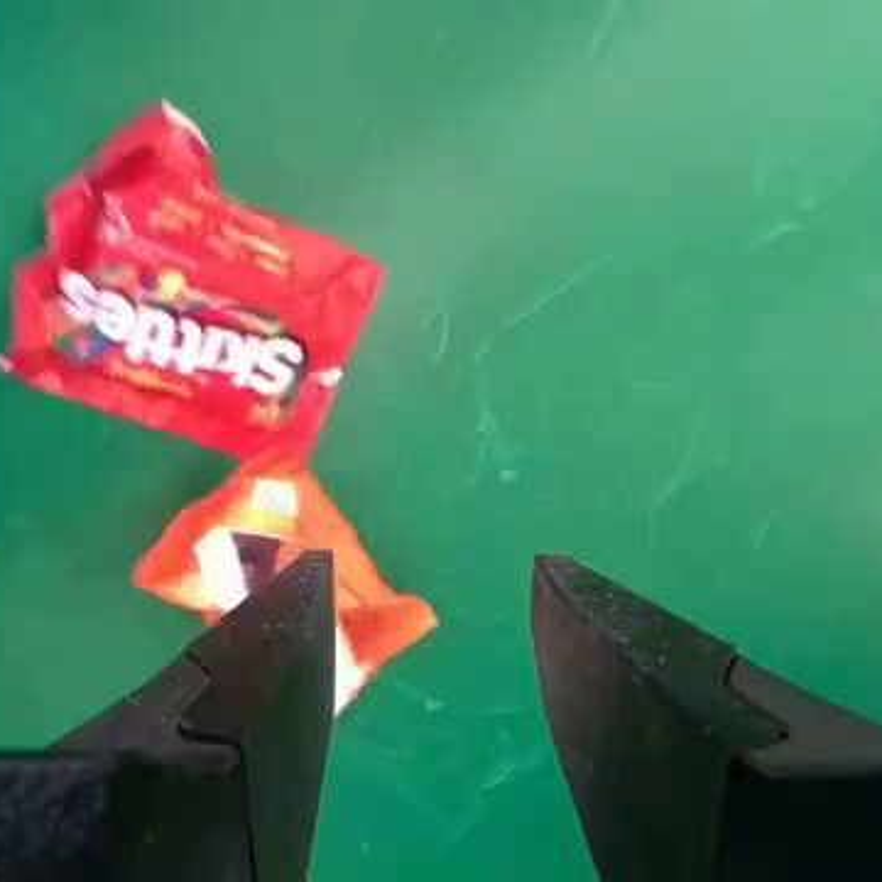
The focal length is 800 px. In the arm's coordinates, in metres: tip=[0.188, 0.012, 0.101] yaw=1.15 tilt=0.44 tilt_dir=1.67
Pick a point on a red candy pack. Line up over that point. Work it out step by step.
Red candy pack: pixel (187, 319)
Going straight down, the gripper lands at: (277, 488)
Gap right in the picture ≈ -0.017 m
Gap up in the picture ≈ 0.038 m
Picture right, in the arm's axes = (cos(yaw), sin(yaw)) = (cos(1.15), sin(1.15)) = (0.408, 0.913)
Picture up, in the arm's axes = (-sin(yaw), cos(yaw)) = (-0.913, 0.408)
Move = gap right * picture right + gap up * picture up = -0.017 * (0.408, 0.913) + 0.038 * (-0.913, 0.408) = (-0.042, 0.000) m
New position = tip + move = (0.188, 0.012) + (-0.042, 0.000) = (0.146, 0.012) m
Length of the move = sqrt((-0.042)^2 + 0.000^2) = 0.042 m
Lined up to begin with (within 0.02 m)? 0.042 >= 0.02, so no
